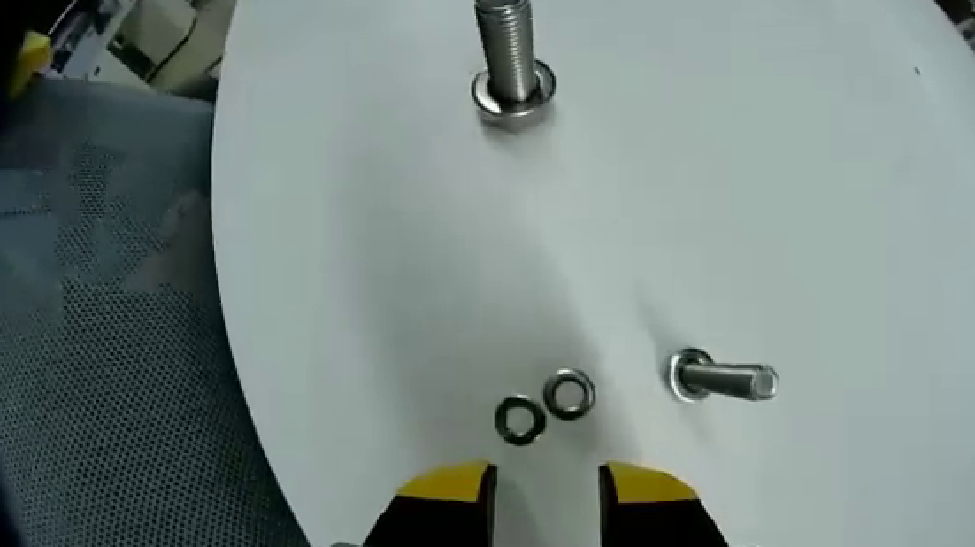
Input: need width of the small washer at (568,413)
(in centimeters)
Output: Somewhere near 1.9 cm.
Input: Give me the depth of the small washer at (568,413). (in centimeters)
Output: Roughly 13.5 cm from the viewpoint.
